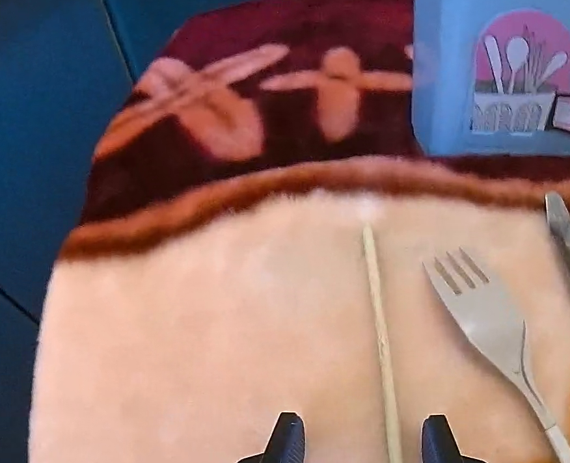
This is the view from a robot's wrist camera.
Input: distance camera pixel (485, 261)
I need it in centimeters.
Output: 14.5 cm.
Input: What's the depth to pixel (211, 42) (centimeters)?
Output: Estimated at 34.3 cm.
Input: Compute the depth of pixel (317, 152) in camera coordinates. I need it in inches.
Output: I'd say 8.3 in.
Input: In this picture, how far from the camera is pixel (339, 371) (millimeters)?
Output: About 131 mm from the camera.
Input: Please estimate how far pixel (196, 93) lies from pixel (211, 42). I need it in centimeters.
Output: Looks like 10.1 cm.
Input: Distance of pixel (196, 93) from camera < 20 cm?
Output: No.
